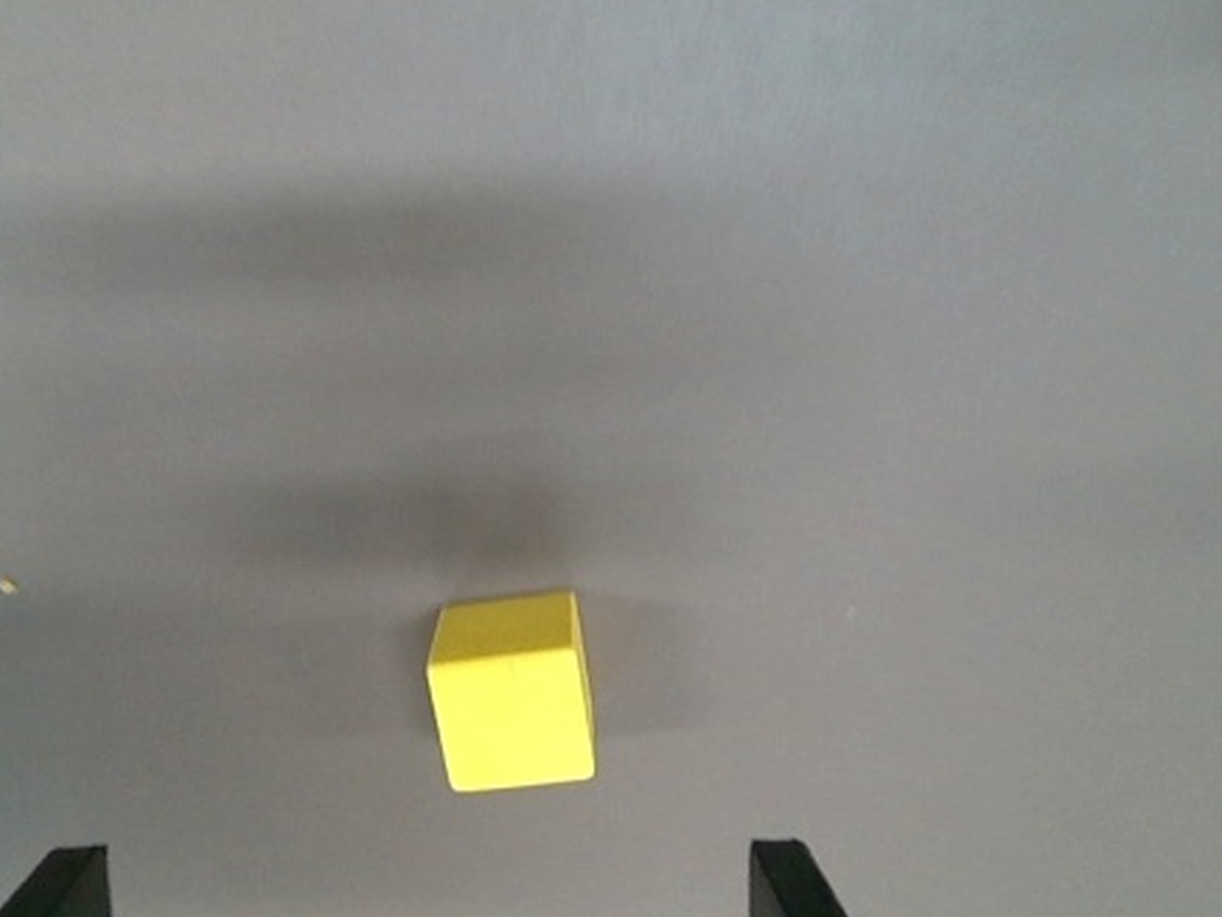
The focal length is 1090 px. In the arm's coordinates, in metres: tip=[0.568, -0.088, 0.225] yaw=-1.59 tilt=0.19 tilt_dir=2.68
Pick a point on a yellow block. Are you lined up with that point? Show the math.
Yellow block: at (511, 696)
Spot straight below the gripper: (517, 453)
Offset right in the image: about 0.000 m
Offset up in the image: about -0.073 m
Image right, in the arm's axes = (cos(yaw), sin(yaw)) = (cos(-1.59), sin(-1.59)) = (-0.019, -1.000)
Image up, in the arm's axes = (-sin(yaw), cos(yaw)) = (1.000, -0.019)
Move = offset right * image right + offset up * image up = 0.000 * (-0.019, -1.000) + (-0.073) * (1.000, -0.019) = (-0.073, 0.001) m
Goal = tip + move = (0.568, -0.088) + (-0.073, 0.001) = (0.495, -0.087) m
Length of the move = sqrt((-0.073)^2 + 0.001^2) = 0.073 m
Lined up (within 0.02 m)? 0.073 >= 0.02, so no
